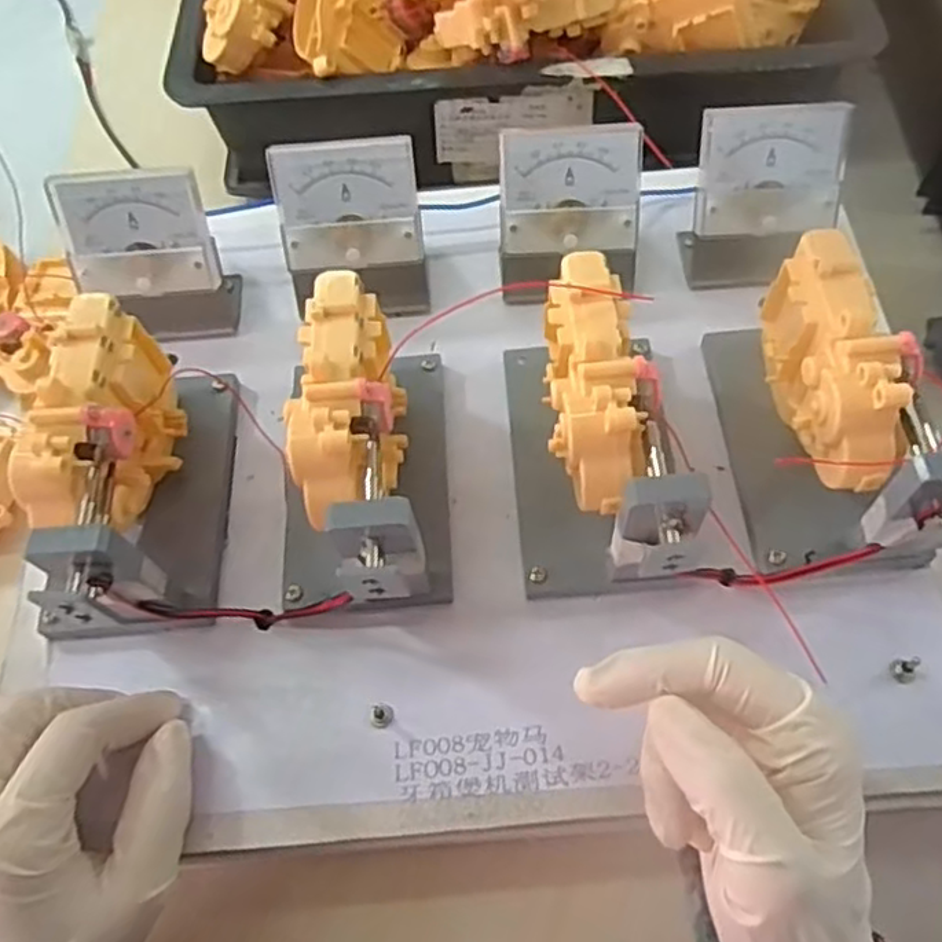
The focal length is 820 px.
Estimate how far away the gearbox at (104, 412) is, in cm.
32.3
